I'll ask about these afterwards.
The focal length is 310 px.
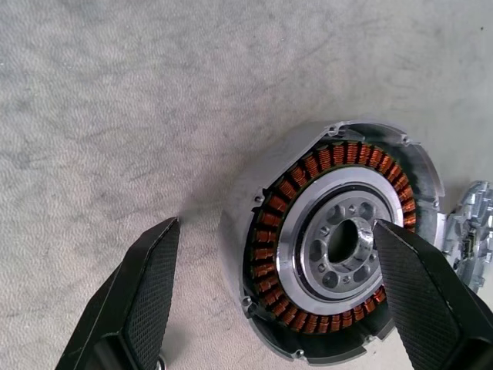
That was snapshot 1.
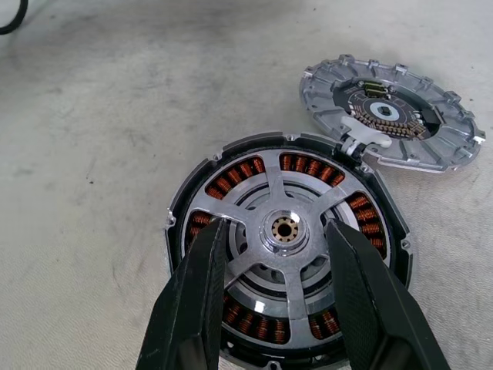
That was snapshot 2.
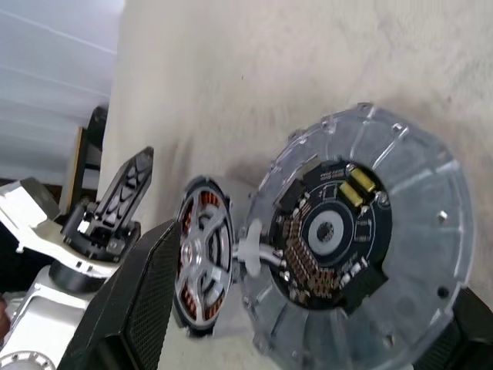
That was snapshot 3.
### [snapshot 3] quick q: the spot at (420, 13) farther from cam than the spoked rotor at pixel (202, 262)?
no

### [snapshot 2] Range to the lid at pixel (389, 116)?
15.4 centimeters or so.

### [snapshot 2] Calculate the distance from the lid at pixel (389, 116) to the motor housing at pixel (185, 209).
Somewhere around 11.3 centimeters.

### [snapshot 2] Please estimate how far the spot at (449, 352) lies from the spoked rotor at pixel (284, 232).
They're about 8.0 centimeters apart.

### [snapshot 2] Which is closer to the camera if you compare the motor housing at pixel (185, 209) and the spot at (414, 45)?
The motor housing at pixel (185, 209) is nearer the lens.

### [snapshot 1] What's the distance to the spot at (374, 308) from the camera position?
It's 12.8 centimeters away.

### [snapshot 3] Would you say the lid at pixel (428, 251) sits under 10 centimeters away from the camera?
yes

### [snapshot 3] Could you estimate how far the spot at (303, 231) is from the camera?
It's roughly 11.3 centimeters from the lens.

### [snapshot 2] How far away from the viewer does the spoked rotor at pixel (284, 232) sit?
It's roughly 10.5 centimeters from the lens.

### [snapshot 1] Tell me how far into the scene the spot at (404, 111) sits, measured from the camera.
The spot at (404, 111) sits about 15.1 centimeters away.

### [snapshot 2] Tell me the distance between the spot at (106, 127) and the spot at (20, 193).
Around 5.7 centimeters, point to point.

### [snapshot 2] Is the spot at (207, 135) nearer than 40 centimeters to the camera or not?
yes

